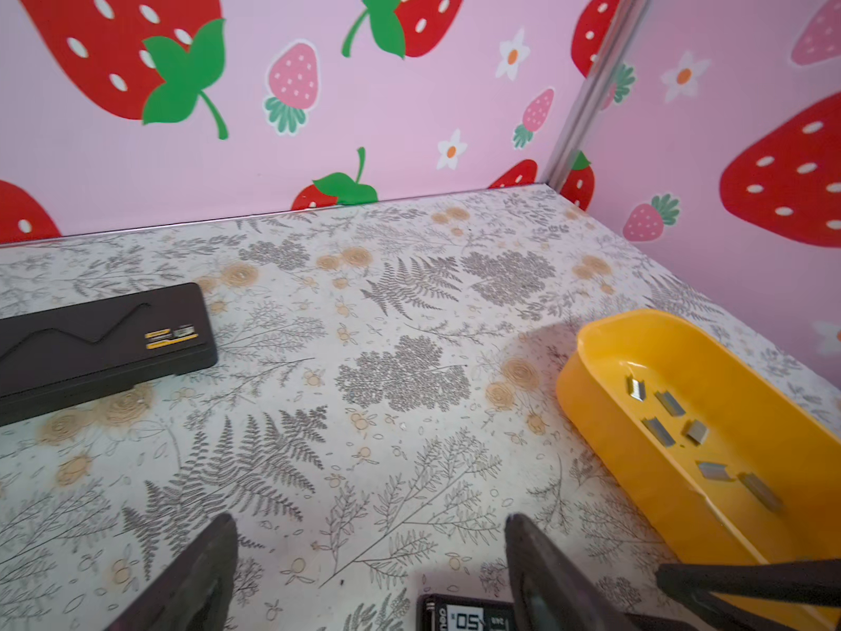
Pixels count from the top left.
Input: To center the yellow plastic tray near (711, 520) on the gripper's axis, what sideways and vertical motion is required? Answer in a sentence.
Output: To center the yellow plastic tray near (711, 520) on the tool axis, the gripper moves 8.7 inches to the right and 4.6 inches down.
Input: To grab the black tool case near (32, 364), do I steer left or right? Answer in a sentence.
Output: To line up with the black tool case, the gripper must shift left.
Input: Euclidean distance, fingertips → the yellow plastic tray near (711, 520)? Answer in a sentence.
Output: The yellow plastic tray is located 10.4 inches from the end effector's fingertips.
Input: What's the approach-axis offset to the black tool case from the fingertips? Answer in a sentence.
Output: Looking down the gripper's axis, the fingertips are behind the black tool case by 7.0 inches.
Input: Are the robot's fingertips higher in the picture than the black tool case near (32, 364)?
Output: No.
